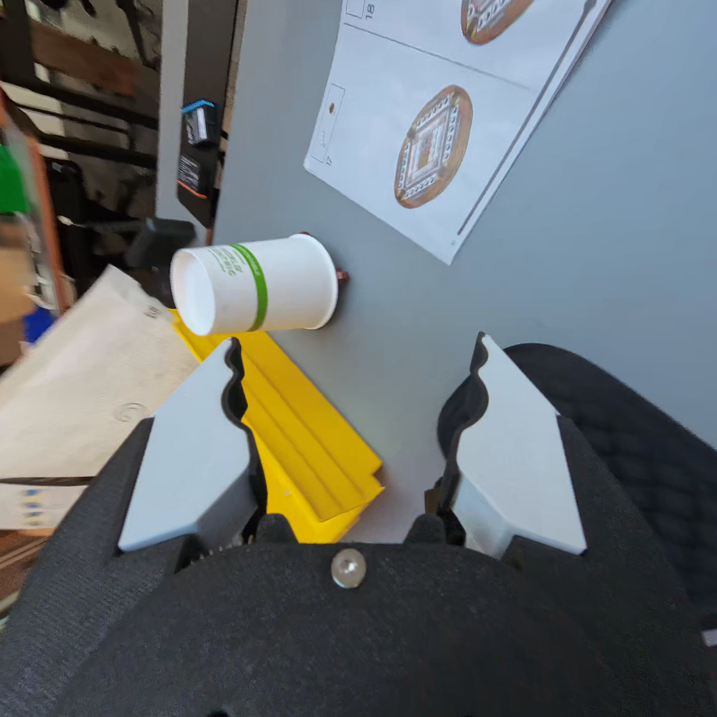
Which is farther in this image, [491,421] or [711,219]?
[711,219]

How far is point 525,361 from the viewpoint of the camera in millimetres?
191

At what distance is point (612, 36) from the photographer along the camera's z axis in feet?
0.48

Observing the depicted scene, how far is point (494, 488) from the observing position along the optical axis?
0.217 feet

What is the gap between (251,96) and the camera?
0.31 m

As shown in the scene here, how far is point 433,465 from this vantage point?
272 millimetres

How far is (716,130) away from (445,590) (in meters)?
0.22

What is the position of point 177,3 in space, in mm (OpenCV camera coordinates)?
(-210, -411, 348)

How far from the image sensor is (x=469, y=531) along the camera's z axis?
0.233ft

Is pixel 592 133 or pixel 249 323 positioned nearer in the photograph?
pixel 592 133

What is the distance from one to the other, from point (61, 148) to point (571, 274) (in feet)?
6.70

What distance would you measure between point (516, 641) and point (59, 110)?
14.879 ft

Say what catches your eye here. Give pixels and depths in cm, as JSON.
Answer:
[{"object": "upturned white paper cup", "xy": [256, 287], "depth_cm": 22.1}, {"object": "yellow tray", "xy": [310, 438], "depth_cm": 28.3}]

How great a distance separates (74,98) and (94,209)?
57.1cm

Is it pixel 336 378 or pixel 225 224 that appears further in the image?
pixel 225 224

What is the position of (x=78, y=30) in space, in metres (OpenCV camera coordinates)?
(-1.946, -2.280, 2.091)

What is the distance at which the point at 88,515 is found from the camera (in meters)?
0.06

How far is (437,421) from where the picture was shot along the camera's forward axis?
0.852ft
